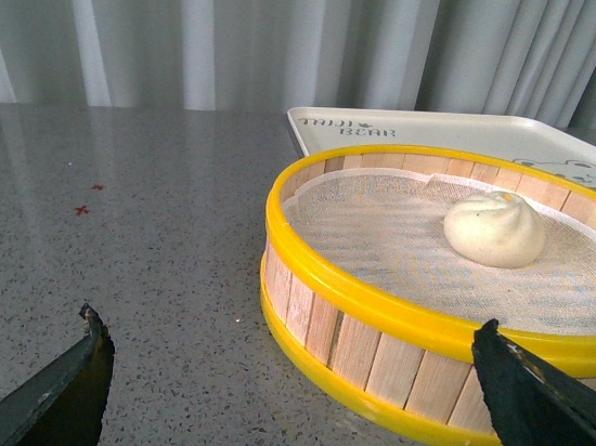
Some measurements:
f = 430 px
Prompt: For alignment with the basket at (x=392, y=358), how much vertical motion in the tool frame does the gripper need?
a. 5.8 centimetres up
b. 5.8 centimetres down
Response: b.

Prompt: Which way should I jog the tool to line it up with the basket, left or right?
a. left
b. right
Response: b.

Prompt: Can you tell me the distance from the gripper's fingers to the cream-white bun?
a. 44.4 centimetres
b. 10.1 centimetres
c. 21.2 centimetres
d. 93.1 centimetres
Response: c.

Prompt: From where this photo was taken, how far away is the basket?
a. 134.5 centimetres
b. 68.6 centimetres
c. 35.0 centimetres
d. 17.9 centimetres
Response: d.

